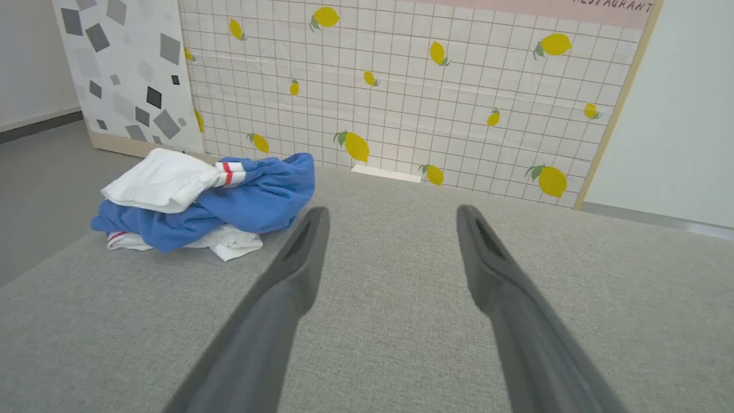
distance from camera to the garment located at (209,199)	0.287 meters
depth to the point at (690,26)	0.744 meters
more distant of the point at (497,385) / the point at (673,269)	The point at (673,269)
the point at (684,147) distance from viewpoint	0.885 meters
